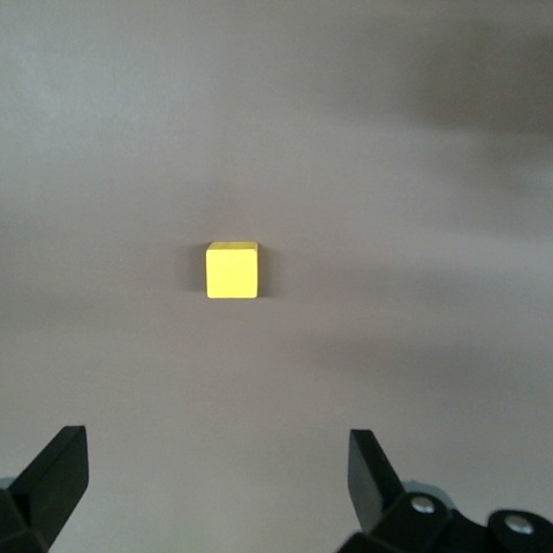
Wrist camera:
Check whether the block at (x=232, y=270) sits less than 10 cm away from the jaw tips.

no

